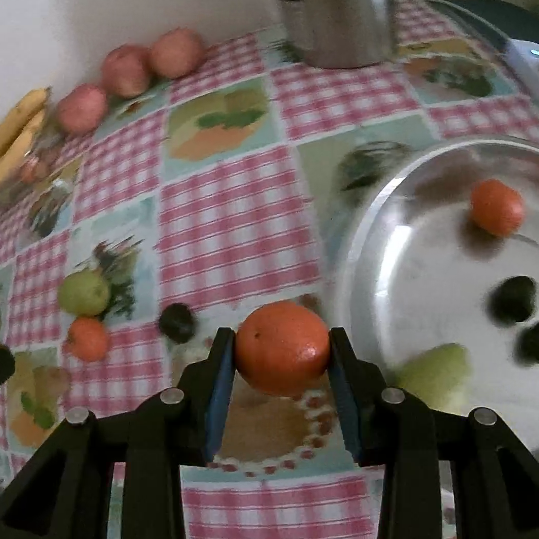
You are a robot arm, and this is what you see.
Compared with the orange at pixel column 280, row 353, is the silver plate at pixel column 418, row 274 further right or left in the photo?
[A] right
[B] left
A

Is the orange at pixel column 280, row 353 too broad to fit between fingers with a 7 cm opening?
[A] No
[B] Yes
A

depth check: moving the silver plate at pixel column 418, row 274 to the orange at pixel column 280, row 353, does it go closer to the camera or farther from it?
[A] closer
[B] farther
A

